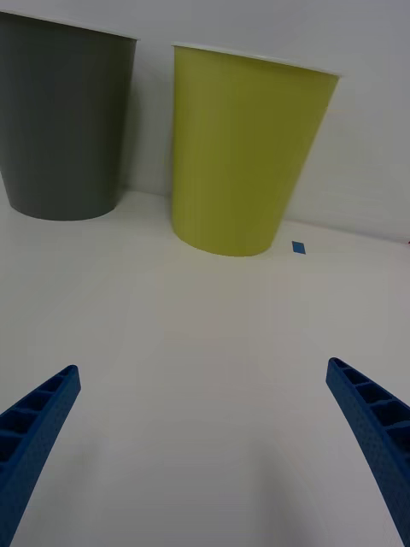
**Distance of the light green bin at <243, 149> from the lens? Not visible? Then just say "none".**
37.5 centimeters

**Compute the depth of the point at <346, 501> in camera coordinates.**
21.2 centimeters

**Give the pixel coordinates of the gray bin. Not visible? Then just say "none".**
<64, 120>

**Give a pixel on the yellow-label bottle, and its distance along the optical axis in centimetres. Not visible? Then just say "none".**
none

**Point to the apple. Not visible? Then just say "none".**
none

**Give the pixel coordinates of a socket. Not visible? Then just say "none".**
none

